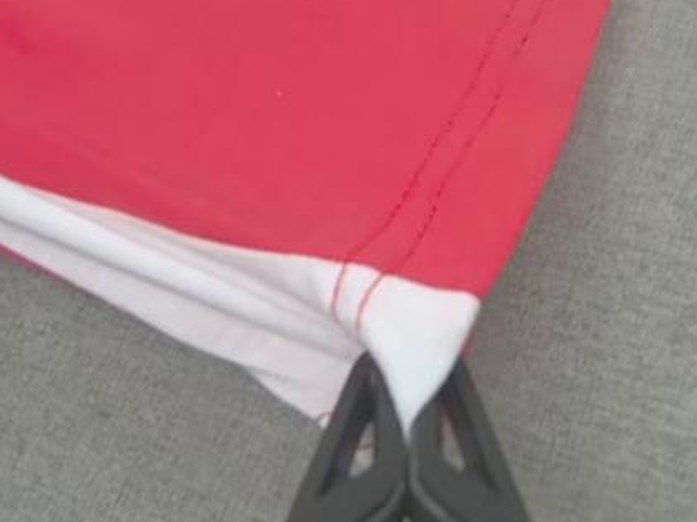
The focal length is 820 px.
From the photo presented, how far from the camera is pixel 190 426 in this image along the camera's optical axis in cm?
16.9

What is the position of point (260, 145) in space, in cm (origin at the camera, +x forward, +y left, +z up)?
(17.3, 1.8, 2.4)

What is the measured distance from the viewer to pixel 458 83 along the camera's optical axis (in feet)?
0.552

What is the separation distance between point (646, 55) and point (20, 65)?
147 mm

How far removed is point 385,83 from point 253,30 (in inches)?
1.49

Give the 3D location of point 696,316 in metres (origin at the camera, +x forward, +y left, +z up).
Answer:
(0.153, -0.066, -0.011)

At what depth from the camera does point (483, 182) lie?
0.155m

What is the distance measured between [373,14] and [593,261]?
0.241 ft

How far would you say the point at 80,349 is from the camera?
0.596 ft

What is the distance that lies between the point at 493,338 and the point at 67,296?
0.095m

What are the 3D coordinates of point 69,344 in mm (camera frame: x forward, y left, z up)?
(183, 60, -18)

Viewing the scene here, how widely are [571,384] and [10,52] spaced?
0.152 m

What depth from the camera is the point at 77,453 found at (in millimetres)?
174

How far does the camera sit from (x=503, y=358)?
15.8 cm

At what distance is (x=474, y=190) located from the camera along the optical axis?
6.04 inches

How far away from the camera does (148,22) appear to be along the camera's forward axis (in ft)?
0.650

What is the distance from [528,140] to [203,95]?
0.240ft

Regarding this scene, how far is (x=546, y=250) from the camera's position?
16.5cm
